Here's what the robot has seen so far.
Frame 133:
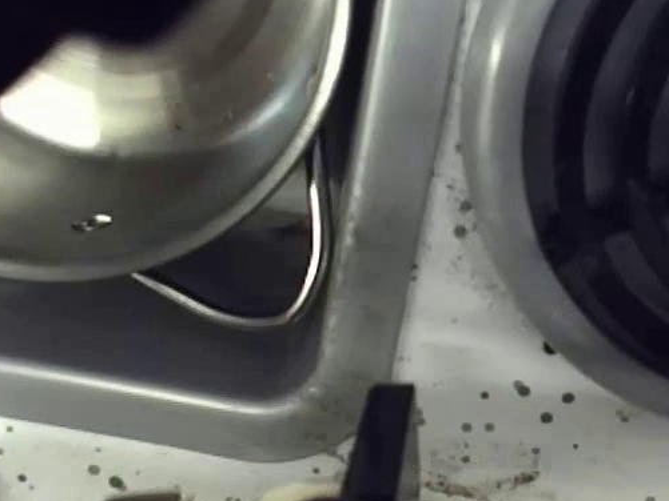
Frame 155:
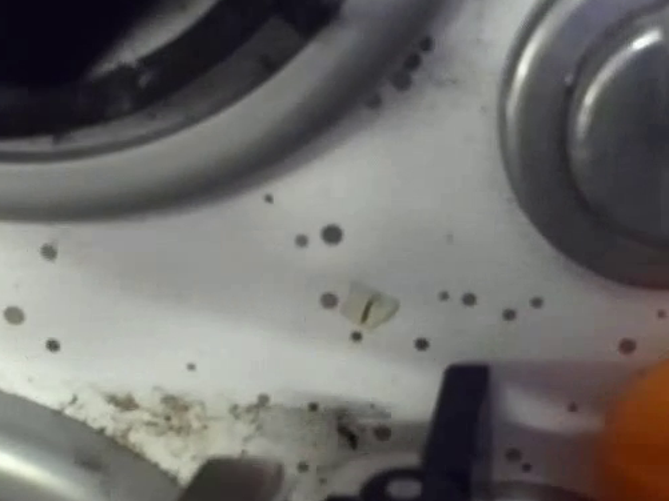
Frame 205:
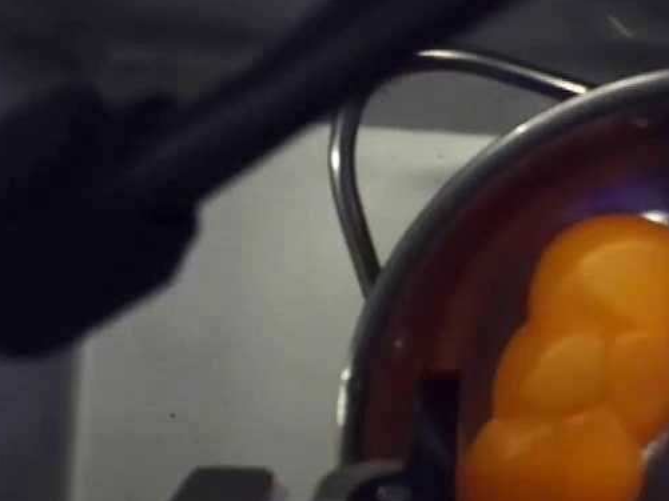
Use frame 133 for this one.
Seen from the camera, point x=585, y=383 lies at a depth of 0.206 meters.
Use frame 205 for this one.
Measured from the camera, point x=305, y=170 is 0.243 meters away.
